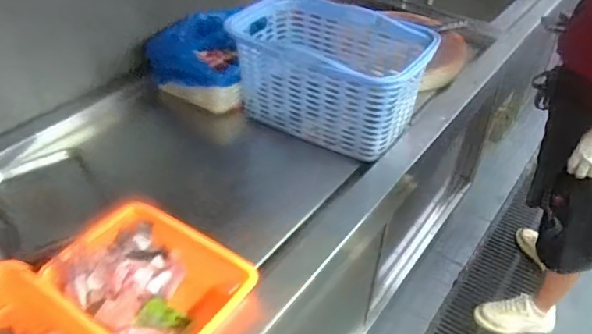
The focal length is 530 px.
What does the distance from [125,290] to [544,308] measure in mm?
1366

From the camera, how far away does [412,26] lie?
128.1 cm

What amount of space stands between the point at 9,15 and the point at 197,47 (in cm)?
48.0

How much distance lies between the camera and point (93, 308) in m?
0.905

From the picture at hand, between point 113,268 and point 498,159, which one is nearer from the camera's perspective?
point 113,268

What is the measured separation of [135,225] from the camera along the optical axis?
3.315ft

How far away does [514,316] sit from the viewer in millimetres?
1711

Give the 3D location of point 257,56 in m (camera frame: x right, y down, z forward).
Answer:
(-0.088, -0.261, 1.264)

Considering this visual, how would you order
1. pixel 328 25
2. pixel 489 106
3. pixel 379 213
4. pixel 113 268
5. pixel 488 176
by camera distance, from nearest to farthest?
1. pixel 113 268
2. pixel 379 213
3. pixel 328 25
4. pixel 489 106
5. pixel 488 176

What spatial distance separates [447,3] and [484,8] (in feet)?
0.524

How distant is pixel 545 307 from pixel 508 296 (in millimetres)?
139

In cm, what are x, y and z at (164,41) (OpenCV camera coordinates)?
(-35.2, -33.9, 146.6)

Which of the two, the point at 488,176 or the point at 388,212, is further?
the point at 488,176

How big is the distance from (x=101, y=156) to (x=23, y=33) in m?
0.401

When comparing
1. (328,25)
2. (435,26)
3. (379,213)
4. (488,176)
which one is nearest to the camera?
(379,213)

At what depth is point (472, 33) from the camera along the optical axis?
166.0cm

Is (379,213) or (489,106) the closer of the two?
(379,213)

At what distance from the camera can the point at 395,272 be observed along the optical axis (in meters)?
1.773

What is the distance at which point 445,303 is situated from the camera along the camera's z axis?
184.9 centimetres

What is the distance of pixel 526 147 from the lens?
2.408m

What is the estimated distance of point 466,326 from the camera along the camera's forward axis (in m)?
1.761

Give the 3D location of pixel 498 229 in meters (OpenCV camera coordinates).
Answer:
(0.827, 0.256, 2.100)

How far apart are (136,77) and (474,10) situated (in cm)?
150.0
